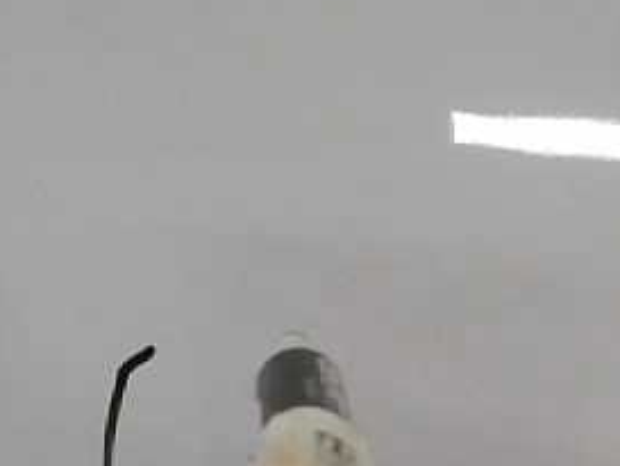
The marker at pixel [314, 464] sits 13 cm from the camera.
Relative to the camera, pixel [541, 235] sits at a depth of 36 cm.
The vector from the marker at pixel [314, 464] to pixel [532, 185] has a length of 25 cm.
From the lens, pixel [82, 171] is about 39 cm away.
